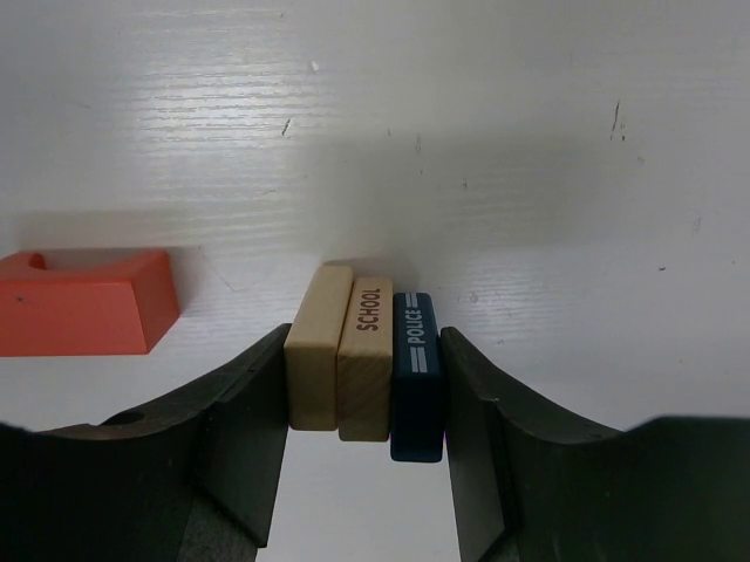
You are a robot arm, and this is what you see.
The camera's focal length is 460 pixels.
- Relative to the plain pale wood block at [314, 345], where is the dark blue block printed POLICE at [416, 375] along the camera's left/right, up/down and forward/back axes? Give it in cm. Positive means right and up and forward. Format: JSON
- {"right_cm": 2.7, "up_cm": -0.8, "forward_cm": 0.0}
- The pale block printed SCHOOL narrower than 3 cm? Format: JSON
- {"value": true}
- So if the plain pale wood block at [314, 345] were to go to where the pale block printed SCHOOL at [366, 357] is, what's that move in the camera's left/right, up/down and forward/back? Give it in cm. Count right and up and forward as positive. Format: JSON
- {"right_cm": 1.4, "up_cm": -0.3, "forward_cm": 0.0}
